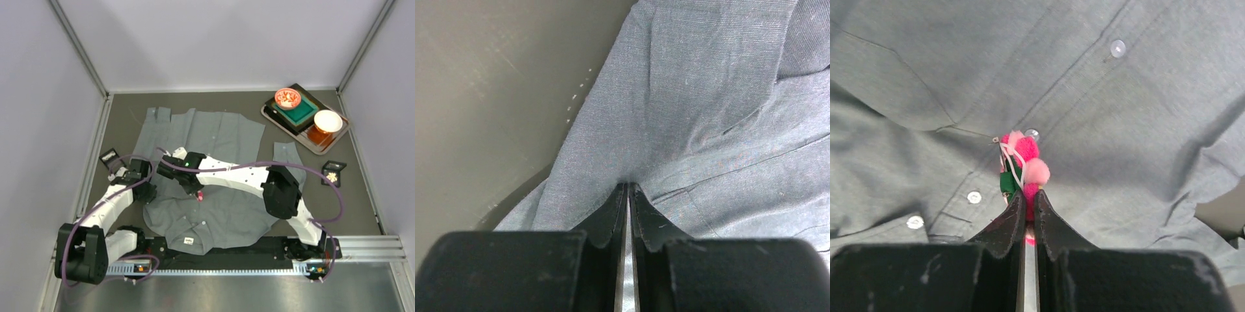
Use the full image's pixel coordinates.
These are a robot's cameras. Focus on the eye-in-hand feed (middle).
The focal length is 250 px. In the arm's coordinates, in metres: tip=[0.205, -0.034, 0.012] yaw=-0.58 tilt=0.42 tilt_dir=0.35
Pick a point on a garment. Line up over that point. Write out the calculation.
Garment: pixel (700, 111)
Going straight down, the gripper lands at: (627, 189)
Error right in the image ≈ 0.033 m
Error up in the image ≈ 0.048 m
Image right, in the arm's axes = (cos(yaw), sin(yaw)) = (cos(-0.58), sin(-0.58)) = (0.836, -0.548)
Image up, in the arm's axes = (-sin(yaw), cos(yaw)) = (0.548, 0.836)
Move = error right × image right + error up × image up = 0.033 × (0.836, -0.548) + 0.048 × (0.548, 0.836) = (0.054, 0.022) m
Goal = tip + move = (0.205, -0.034) + (0.054, 0.022) = (0.259, -0.012) m
Length of the move = √(0.054² + 0.022²) = 0.058 m
Lined up already (within 0.02 m)? 0.058 ≥ 0.02, so no
